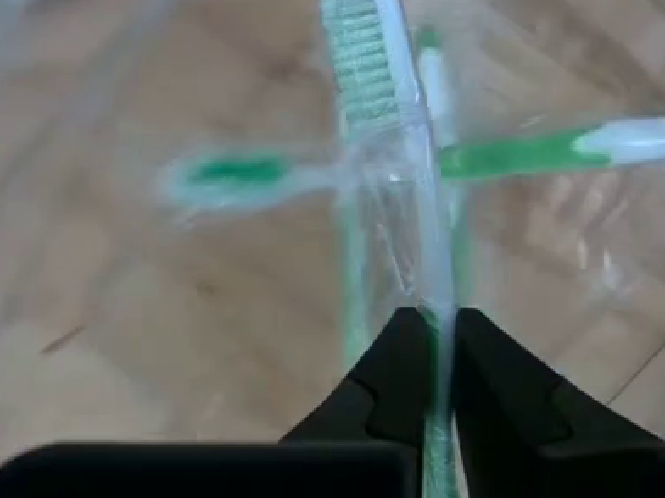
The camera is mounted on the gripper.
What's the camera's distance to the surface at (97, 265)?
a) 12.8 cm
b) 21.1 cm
b
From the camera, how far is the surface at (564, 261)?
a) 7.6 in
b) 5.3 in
a
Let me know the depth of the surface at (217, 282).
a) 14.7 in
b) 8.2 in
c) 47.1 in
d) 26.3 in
b
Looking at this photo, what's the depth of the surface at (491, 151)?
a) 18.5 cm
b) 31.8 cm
a
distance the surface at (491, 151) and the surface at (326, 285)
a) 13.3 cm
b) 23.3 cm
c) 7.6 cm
c
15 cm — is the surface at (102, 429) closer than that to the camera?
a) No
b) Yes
a
